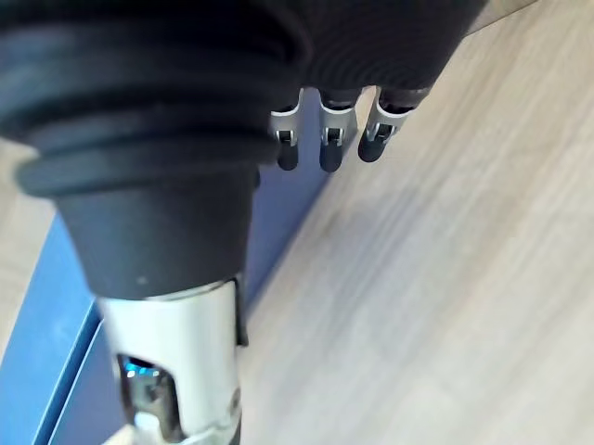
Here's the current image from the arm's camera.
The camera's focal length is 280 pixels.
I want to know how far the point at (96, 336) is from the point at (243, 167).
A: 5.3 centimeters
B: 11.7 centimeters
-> B
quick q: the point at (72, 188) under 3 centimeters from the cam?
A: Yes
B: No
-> B
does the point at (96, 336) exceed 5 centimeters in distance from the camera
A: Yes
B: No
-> A
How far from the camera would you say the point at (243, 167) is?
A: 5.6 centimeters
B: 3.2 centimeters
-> A
